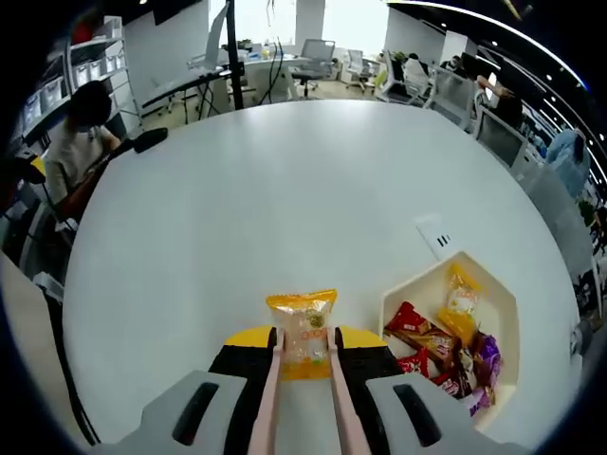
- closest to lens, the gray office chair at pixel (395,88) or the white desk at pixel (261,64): The white desk.
